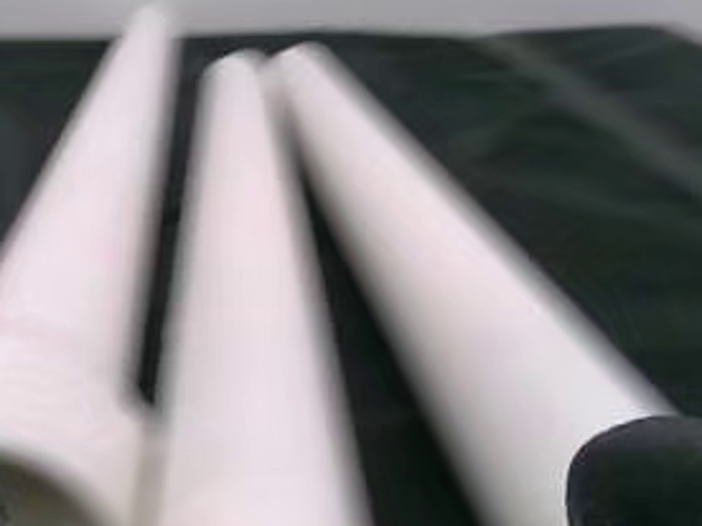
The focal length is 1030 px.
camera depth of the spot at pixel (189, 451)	182 millimeters
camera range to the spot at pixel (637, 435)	97 millimeters
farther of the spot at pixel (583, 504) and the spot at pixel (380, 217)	the spot at pixel (380, 217)
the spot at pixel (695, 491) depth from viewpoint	86 millimeters
